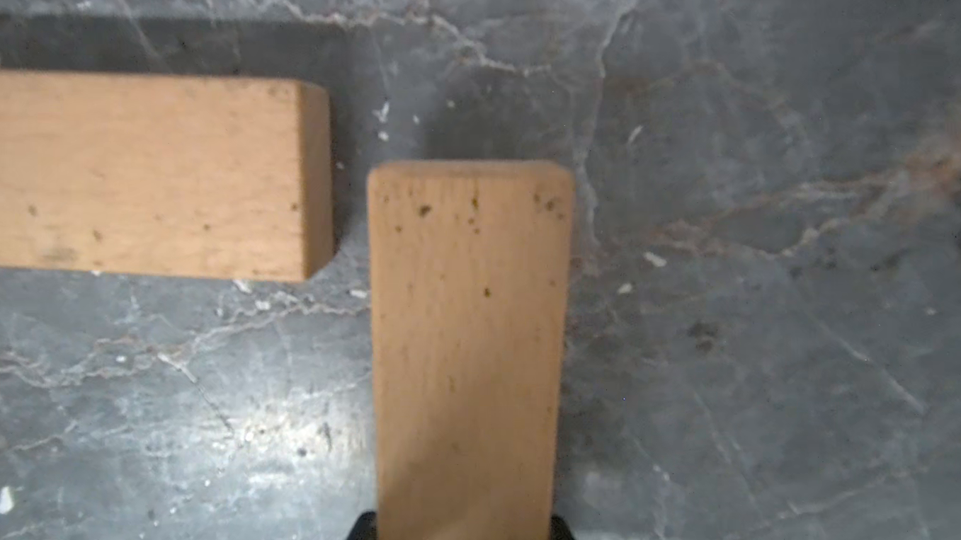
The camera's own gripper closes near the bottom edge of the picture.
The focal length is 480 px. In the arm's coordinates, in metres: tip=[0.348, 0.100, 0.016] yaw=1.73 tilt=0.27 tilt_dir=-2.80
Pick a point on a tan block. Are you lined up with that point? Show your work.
Tan block: at (61, 171)
Spot straight below the gripper: (469, 536)
Error right in the image ≈ -0.067 m
Error up in the image ≈ 0.067 m
Image right, in the arm's axes = (cos(yaw), sin(yaw)) = (cos(1.73), sin(1.73)) = (-0.159, 0.987)
Image up, in the arm's axes = (-sin(yaw), cos(yaw)) = (-0.987, -0.159)
Move = error right * image right + error up * image up = -0.067 * (-0.159, 0.987) + 0.067 * (-0.987, -0.159) = (-0.055, -0.077) m
Goal = tip + move = (0.348, 0.100) + (-0.055, -0.077) = (0.293, 0.023) m
Length of the move = sqrt((-0.055)^2 + (-0.077)^2) = 0.095 m
Lined up (within 0.02 m)? 0.095 >= 0.02, so no
